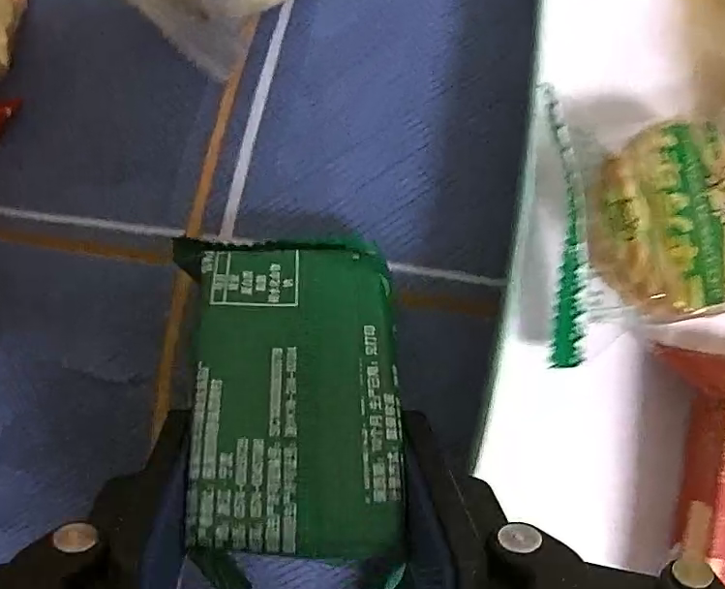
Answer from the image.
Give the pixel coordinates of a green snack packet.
(294, 400)
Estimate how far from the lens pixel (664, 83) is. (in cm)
About 15.3 centimeters.
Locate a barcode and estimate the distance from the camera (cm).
I can't answer that: there isn't a barcode in the photo.
